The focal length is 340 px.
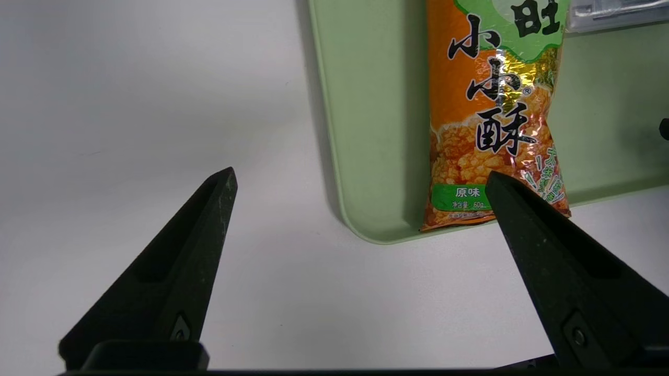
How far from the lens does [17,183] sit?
0.680ft

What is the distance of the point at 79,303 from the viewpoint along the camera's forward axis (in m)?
0.227

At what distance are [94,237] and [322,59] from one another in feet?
0.625

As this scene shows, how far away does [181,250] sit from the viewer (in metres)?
0.080

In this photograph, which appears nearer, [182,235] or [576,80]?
[182,235]

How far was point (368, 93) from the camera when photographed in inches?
8.90

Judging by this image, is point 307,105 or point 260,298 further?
point 260,298

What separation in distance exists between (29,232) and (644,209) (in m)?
0.459

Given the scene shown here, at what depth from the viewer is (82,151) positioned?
0.209m

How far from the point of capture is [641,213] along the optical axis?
0.279 m

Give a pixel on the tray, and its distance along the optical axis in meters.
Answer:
[369,139], 0.232 meters

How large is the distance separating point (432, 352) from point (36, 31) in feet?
1.148

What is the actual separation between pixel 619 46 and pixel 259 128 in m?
0.268

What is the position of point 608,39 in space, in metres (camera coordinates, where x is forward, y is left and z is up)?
(0.244, -0.201, 0.110)

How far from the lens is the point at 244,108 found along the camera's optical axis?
21.8cm

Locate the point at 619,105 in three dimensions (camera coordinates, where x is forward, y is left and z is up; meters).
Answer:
(0.255, -0.219, 0.065)

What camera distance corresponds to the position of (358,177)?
0.236 meters

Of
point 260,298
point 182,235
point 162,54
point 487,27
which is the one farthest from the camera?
point 260,298
